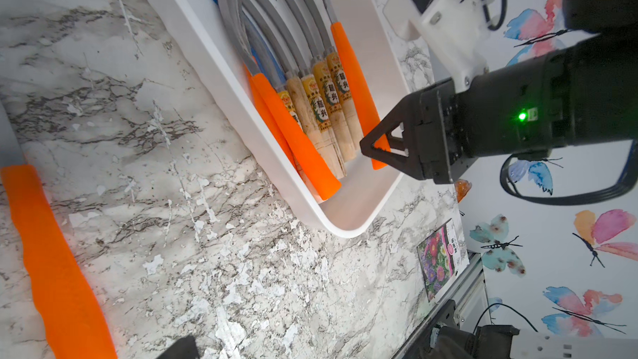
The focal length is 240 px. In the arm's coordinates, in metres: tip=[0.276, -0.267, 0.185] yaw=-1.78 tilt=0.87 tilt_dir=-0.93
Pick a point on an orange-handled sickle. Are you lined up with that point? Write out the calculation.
Orange-handled sickle: at (77, 331)
Going straight down, the gripper lands at: (198, 290)
Gap right in the picture ≈ -0.081 m
Gap up in the picture ≈ -0.016 m
Picture right, in the arm's axes = (cos(yaw), sin(yaw)) = (cos(-1.78), sin(-1.78)) = (-0.208, -0.978)
Picture up, in the arm's axes = (-sin(yaw), cos(yaw)) = (0.978, -0.208)
Move = gap right × picture right + gap up × picture up = -0.081 × (-0.208, -0.978) + (-0.016) × (0.978, -0.208) = (0.001, 0.083) m
Goal = tip + move = (0.276, -0.267) + (0.001, 0.083) = (0.277, -0.184) m
Distance to move = √(0.001² + 0.083²) = 0.083 m
Lined up (within 0.02 m)? 0.083 ≥ 0.02, so no
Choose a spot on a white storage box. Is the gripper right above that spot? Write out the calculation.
White storage box: at (190, 15)
Going straight down, the gripper lands at: (198, 290)
Gap right in the picture ≈ -0.036 m
Gap up in the picture ≈ 0.192 m
Picture right, in the arm's axes = (cos(yaw), sin(yaw)) = (cos(-1.78), sin(-1.78)) = (-0.208, -0.978)
Picture up, in the arm's axes = (-sin(yaw), cos(yaw)) = (0.978, -0.208)
Move = gap right × picture right + gap up × picture up = -0.036 × (-0.208, -0.978) + 0.192 × (0.978, -0.208) = (0.195, -0.005) m
Goal = tip + move = (0.276, -0.267) + (0.195, -0.005) = (0.471, -0.272) m
Distance to move = √(0.195² + (-0.005)²) = 0.195 m
Lined up (within 0.02 m)? 0.195 ≥ 0.02, so no
